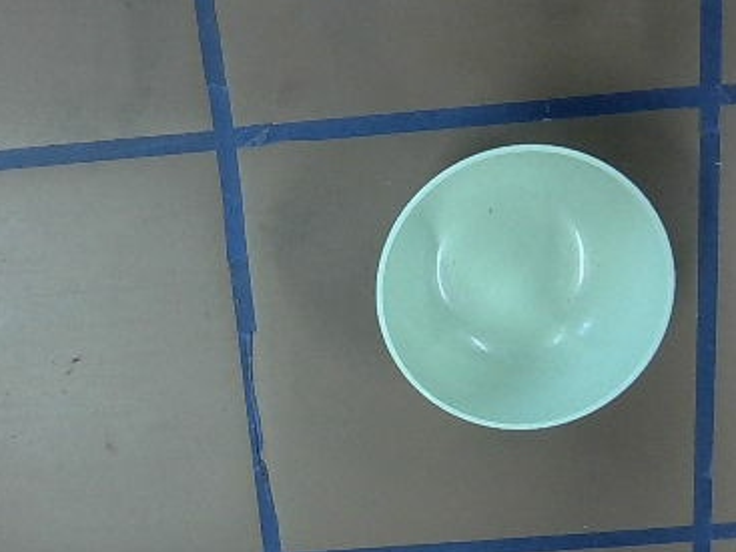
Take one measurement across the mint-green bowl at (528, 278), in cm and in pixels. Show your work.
Physical size: about 13.4 cm
Edges: (378, 287), (672, 287)
Apparent size = 672 - 378 = 294 px
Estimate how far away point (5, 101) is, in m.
0.463
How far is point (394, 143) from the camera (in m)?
0.465
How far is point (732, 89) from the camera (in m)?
0.453
